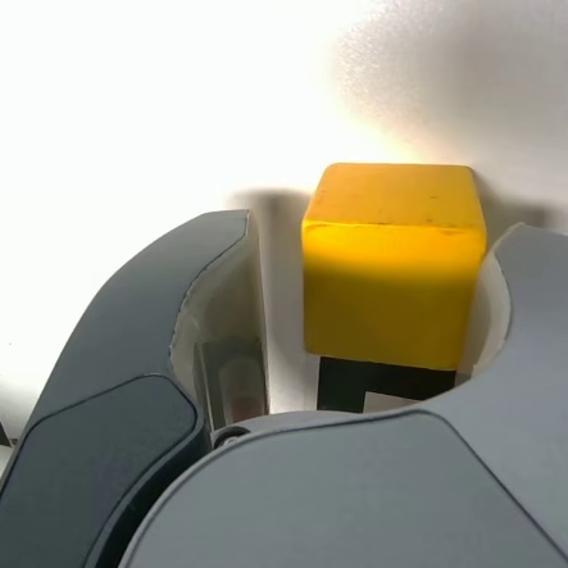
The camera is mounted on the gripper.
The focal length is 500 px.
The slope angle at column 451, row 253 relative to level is 4 deg.
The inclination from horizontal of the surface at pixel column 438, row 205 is 90 deg.
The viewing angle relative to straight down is 35 deg.
